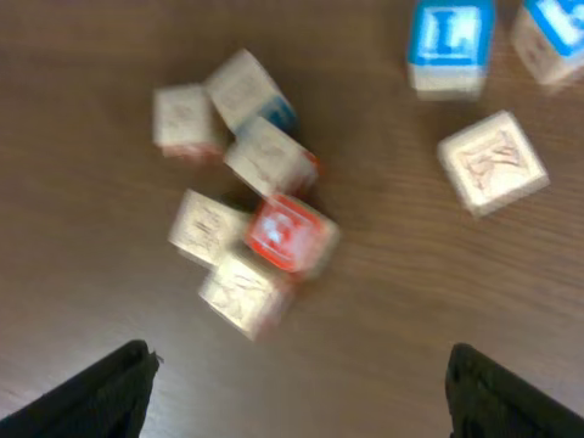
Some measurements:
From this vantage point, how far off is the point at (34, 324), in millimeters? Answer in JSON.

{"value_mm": 281}

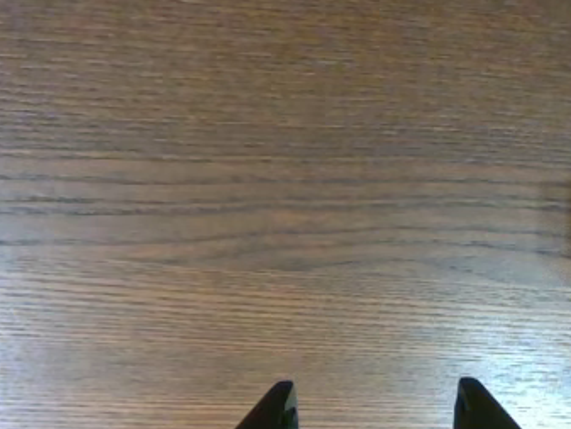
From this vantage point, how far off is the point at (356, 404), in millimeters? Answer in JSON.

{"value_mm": 204}

